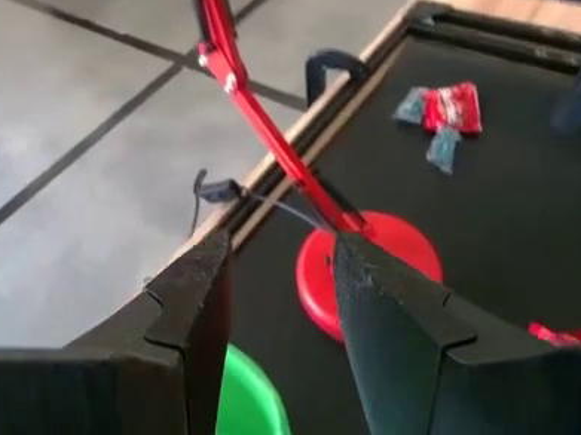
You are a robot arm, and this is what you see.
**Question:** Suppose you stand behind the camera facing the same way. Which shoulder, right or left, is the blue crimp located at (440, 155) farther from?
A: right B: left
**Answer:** B

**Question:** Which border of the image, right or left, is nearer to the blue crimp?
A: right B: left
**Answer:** A

